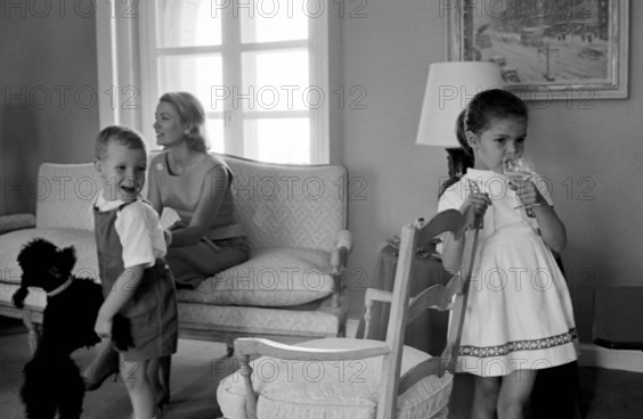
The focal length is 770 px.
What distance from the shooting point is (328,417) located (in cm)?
193

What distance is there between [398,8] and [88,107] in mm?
2139

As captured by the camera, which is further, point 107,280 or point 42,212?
point 42,212

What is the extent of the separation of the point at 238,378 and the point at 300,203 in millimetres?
1920

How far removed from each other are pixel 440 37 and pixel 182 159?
1.49m

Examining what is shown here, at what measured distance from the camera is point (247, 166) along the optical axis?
404 centimetres

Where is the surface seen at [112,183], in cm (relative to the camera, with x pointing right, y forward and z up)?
(-73, 269, 9)

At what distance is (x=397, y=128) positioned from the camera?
421 cm

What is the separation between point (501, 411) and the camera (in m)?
2.45

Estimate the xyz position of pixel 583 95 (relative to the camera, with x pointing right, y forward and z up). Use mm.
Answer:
(1279, 3788, 560)

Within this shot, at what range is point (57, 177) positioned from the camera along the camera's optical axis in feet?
15.1

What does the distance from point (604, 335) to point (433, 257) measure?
45.2 inches

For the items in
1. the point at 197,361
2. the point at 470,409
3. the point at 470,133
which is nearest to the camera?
the point at 470,133

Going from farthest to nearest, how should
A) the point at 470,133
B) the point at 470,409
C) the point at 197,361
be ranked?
1. the point at 197,361
2. the point at 470,409
3. the point at 470,133

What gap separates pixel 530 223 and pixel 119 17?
10.6 ft

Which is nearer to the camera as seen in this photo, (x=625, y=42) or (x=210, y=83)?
(x=625, y=42)

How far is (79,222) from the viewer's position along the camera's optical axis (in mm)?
4474

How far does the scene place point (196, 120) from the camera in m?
3.62

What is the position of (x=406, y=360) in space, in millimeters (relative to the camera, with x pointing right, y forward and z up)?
(240, 2184, -427)

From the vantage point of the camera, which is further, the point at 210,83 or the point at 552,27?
the point at 210,83

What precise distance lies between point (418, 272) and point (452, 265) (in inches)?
17.6

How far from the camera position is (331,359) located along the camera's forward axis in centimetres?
181

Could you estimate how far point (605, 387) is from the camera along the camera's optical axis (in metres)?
3.59
